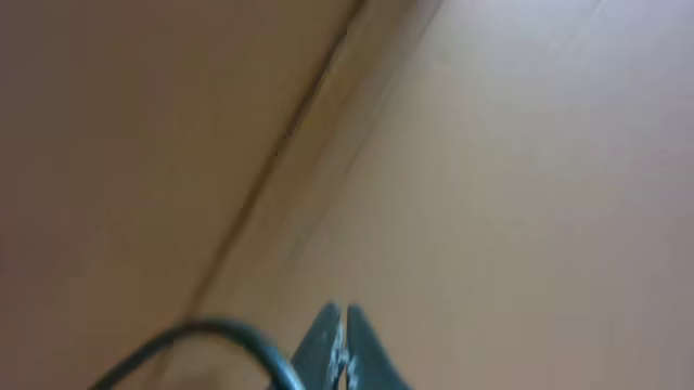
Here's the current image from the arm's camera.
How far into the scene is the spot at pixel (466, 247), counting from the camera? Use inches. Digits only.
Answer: 14.5
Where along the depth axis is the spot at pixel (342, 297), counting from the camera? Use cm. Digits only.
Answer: 43.2
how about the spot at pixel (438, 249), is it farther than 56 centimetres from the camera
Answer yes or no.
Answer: no
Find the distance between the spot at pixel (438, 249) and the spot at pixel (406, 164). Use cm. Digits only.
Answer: 10.4
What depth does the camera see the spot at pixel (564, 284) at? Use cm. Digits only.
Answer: 32.3
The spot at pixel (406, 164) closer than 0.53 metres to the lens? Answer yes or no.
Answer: yes
